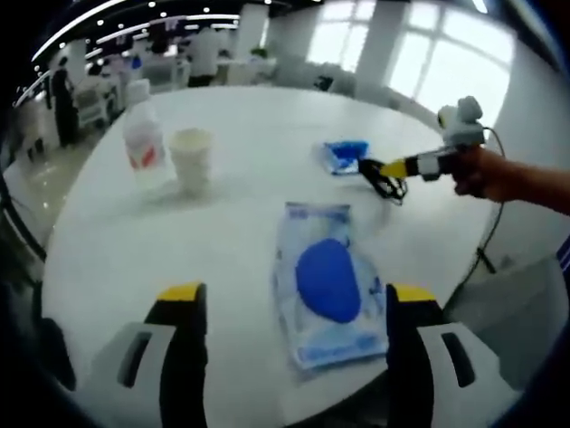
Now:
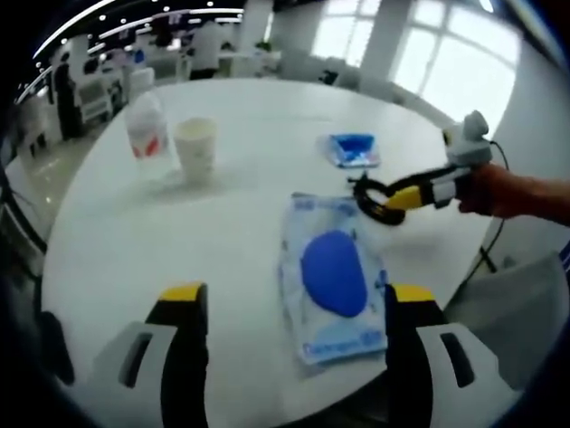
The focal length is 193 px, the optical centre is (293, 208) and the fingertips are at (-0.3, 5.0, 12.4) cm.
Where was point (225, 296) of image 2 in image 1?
[222, 301]
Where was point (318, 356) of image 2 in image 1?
[313, 360]
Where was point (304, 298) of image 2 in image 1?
[299, 304]
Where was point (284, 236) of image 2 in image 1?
[279, 245]
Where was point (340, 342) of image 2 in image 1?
[335, 347]
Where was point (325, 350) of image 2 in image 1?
[320, 355]
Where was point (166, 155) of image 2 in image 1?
[163, 165]
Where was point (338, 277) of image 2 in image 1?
[332, 284]
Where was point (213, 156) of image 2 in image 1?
[209, 167]
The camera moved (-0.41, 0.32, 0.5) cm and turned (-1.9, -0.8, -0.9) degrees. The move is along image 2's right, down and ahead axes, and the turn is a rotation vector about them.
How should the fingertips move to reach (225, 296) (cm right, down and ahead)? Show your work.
Match in image 1: (222, 301)
Lens distortion: too large to triangulate
Depth ≈ 17.0 cm
Right of the camera ≈ -6.8 cm
Down from the camera ≈ 8.8 cm
Offset = (right, down, depth) - fingertips = (-6.8, 8.8, 17.0) - (-0.3, 5.0, 12.4) = (-6.5, 3.8, 4.6) cm
Is that point where the fingertips would close? no
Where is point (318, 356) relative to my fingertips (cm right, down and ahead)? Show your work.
Match in image 1: (313, 360)
Lens distortion: too large to triangulate
Depth ≈ 13.2 cm
Right of the camera ≈ 2.2 cm
Down from the camera ≈ 13.0 cm
Offset = (right, down, depth) - fingertips = (2.2, 13.0, 13.2) - (-0.3, 5.0, 12.4) = (2.5, 8.0, 0.8) cm
Is that point where the fingertips would close? no
